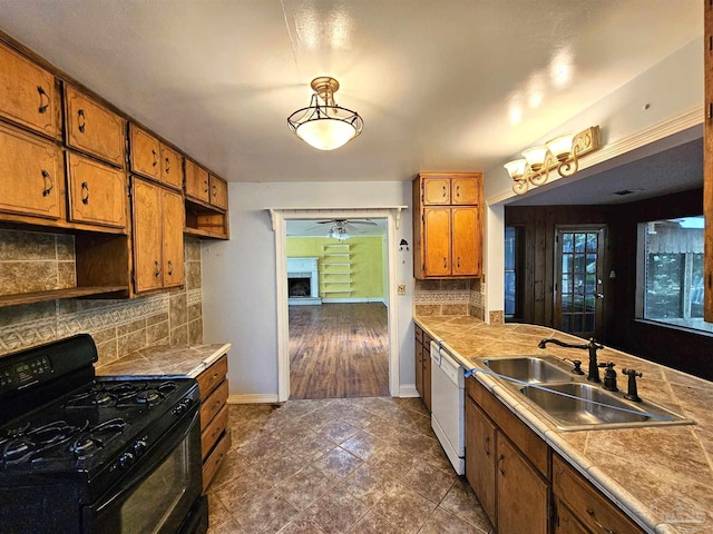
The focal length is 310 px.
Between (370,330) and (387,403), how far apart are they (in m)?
3.51

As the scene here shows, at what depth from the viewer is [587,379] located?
169 centimetres

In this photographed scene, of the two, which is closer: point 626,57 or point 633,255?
point 626,57

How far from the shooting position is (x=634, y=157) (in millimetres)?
1612

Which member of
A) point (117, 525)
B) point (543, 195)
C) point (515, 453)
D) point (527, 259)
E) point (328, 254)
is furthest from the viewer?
point (328, 254)

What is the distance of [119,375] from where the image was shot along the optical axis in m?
1.84

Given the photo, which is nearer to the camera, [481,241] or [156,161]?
[156,161]

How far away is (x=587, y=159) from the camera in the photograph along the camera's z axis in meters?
1.78

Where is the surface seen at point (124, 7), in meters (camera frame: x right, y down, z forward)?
(-0.77, -0.86, 1.04)

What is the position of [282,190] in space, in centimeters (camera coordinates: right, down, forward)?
(-80, -83, 339)

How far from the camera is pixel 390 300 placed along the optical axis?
3537 mm

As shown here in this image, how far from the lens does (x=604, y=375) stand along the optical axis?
1666 millimetres

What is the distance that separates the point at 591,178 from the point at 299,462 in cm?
376

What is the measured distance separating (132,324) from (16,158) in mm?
1454

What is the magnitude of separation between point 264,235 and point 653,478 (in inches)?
129

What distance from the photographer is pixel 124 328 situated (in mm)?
2273

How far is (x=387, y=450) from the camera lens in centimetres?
253

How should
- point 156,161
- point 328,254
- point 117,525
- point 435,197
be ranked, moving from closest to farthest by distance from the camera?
point 117,525
point 156,161
point 435,197
point 328,254

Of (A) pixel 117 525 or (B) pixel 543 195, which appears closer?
(A) pixel 117 525

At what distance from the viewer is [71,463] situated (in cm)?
107

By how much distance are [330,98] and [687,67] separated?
1489 millimetres

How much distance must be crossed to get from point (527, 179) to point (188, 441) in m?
2.64

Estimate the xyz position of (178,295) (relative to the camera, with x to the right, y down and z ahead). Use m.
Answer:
(-1.70, 0.27, 3.00)
